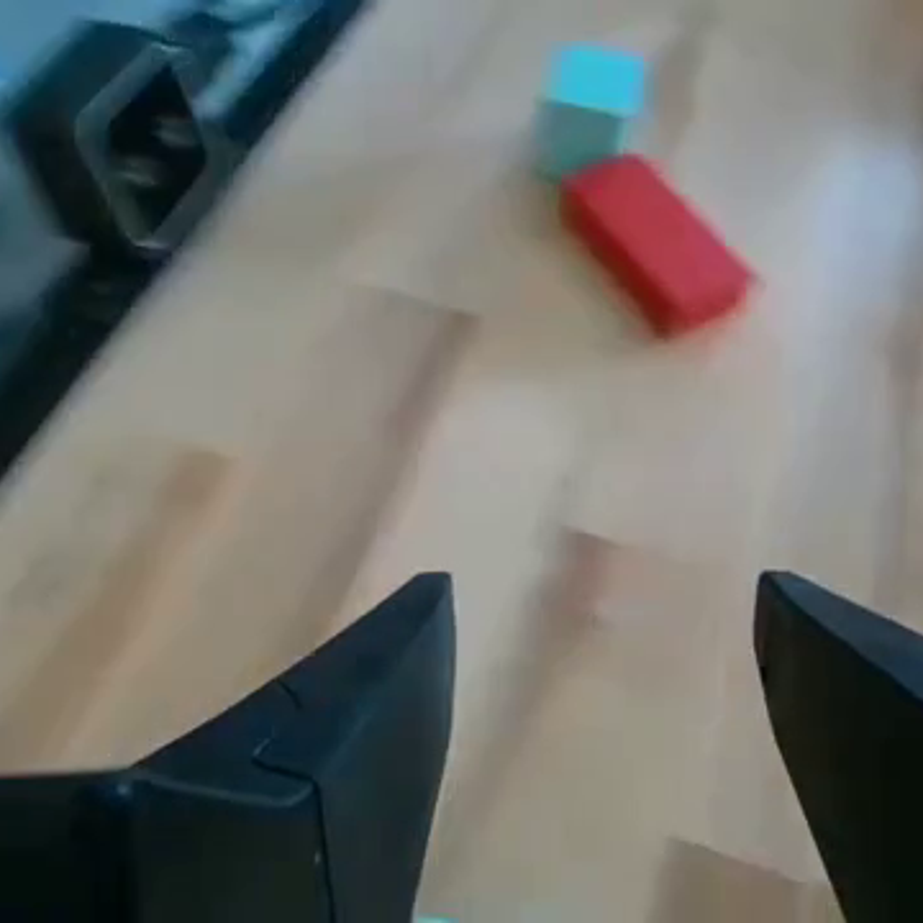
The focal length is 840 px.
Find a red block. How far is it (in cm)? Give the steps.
Pixel: (649, 239)
Opposite edges: (580, 171), (718, 316)
Size in the image = sqrt((718 - 580)^2 + (316 - 171)^2) = 200 px
True size ≈ 6.4 cm
Distance from the camera = focal length * true size / size in the image = 840 * 6.4 / 200 = 26.9 cm
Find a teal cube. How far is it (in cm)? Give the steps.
Pixel: (590, 103)
Opposite edges: (541, 103), (630, 127)
Size in the image = sqrt((630 - 541)^2 + (127 - 103)^2) = 92 px
True size ≈ 2.8 cm
Distance from the camera = focal length * true size / size in the image = 840 * 2.8 / 92 = 25.6 cm
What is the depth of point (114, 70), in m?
0.21
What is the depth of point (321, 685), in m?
0.07
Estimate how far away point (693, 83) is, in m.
0.31
